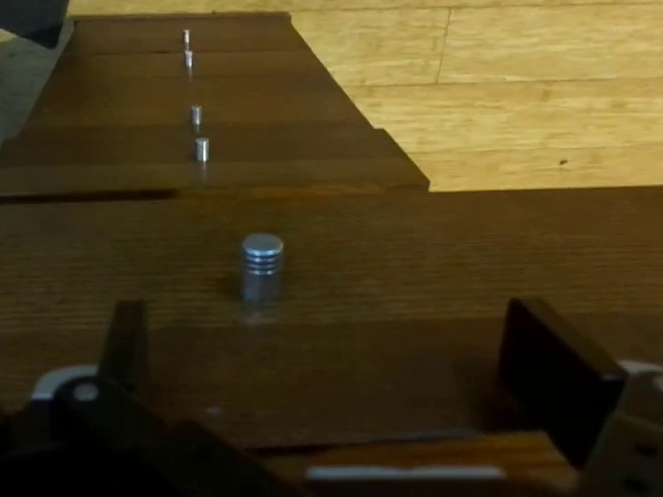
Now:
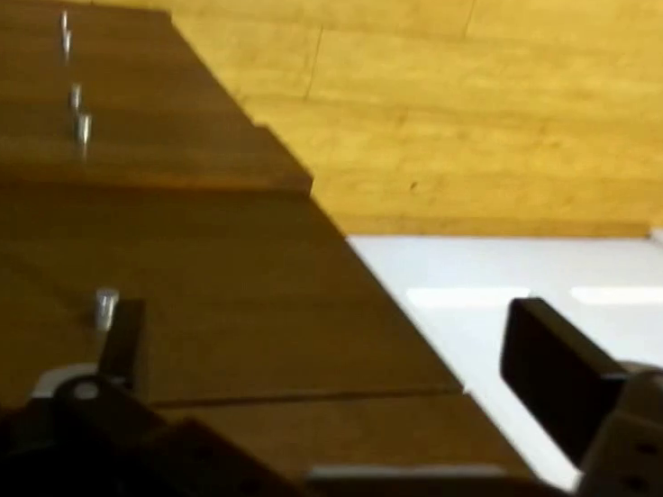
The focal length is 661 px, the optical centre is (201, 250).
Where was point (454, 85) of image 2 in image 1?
[605, 54]
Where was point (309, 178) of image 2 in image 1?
[425, 181]
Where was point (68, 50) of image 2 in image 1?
[190, 67]
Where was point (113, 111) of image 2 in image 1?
[230, 127]
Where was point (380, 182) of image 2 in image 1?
[523, 164]
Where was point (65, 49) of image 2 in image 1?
[187, 66]
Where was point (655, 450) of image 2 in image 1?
on the gripper
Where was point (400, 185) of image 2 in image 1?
[546, 165]
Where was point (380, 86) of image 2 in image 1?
[518, 63]
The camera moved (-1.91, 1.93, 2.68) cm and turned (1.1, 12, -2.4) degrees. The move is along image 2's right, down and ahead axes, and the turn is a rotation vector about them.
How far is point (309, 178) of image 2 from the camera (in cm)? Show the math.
In image 1: (425, 181)
Lens distortion: small
Corrected for the turn = (425, 181) rotated by (-1.1, -12, 2.4) degrees = (281, 203)
Parallax in x = 281 - 309 = -28 px
Pixels from centre = 281 - 201 = 80 px
Depth = (focal length * move right - pixels from centre * move ahead) / parallax = (661 * (-1.91) - 80 * 2.68) / (-28) = (-1262.51 - 214.4) / (-28) = -1476.91 / (-28) = 52.7 cm
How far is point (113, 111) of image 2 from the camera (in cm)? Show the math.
In image 1: (230, 127)
Lens distortion: small
Corrected for the turn = (230, 127) rotated by (-1.1, -12, 2.4) degrees = (96, 137)
Parallax in y = 137 - 111 = 26 px
Pixels from centre = 137 - 250 = -113 px
Depth = (focal length * move down - pixels from centre * move ahead) / parallax = (661 * 1.93 - (-113) * 2.68) / 26 = (1275.73 - (-302.84)) / 26 = 1578.57 / 26 = 60.7 cm
